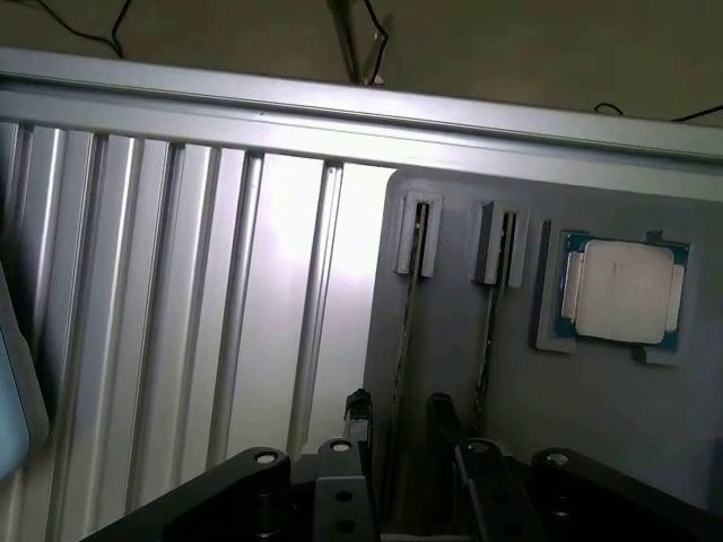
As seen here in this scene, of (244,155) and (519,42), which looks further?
(519,42)

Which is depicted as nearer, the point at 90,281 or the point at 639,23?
the point at 90,281

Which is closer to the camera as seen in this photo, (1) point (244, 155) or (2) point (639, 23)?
(1) point (244, 155)

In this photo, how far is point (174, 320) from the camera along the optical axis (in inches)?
8.63

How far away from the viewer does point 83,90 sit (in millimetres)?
221

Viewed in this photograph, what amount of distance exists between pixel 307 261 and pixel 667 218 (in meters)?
0.166

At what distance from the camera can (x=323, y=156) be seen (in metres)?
0.215

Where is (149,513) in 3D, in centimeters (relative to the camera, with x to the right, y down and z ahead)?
(-3.7, 4.1, 7.6)

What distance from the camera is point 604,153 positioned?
0.210 metres

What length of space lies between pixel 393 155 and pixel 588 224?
0.094 metres

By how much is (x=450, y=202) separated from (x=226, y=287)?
114 millimetres

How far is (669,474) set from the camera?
199 millimetres

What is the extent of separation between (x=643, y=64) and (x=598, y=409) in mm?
1142

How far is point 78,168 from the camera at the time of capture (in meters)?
0.220

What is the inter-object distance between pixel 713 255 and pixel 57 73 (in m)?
0.324

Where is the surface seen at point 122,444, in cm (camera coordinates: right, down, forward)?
(-11.9, 8.4, 22.1)

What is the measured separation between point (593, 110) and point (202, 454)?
1.134m

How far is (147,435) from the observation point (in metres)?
0.221

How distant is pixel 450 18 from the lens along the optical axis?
104.9 centimetres

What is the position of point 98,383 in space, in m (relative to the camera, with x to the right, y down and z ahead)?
(-0.131, 0.054, 0.221)

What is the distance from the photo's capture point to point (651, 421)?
0.655ft
